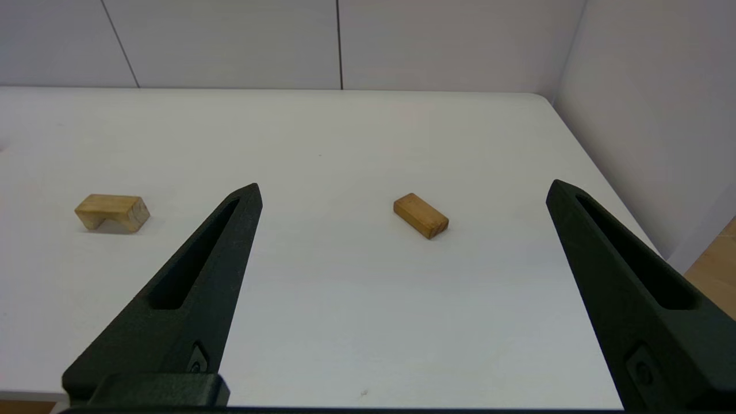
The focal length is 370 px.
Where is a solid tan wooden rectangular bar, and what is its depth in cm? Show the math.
Position in the image: (428, 220)
Edge pixels: (400, 198), (441, 231)
Apparent span = √((441 - 400)² + (231 - 198)²) = 53 px
Physical span ≈ 6.0 cm
Depth = focal length · physical span / apparent span = 370 · 6.0 / 53 = 41.9 cm
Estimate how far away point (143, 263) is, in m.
0.364
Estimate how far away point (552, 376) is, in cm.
27.3
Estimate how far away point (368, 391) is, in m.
0.266
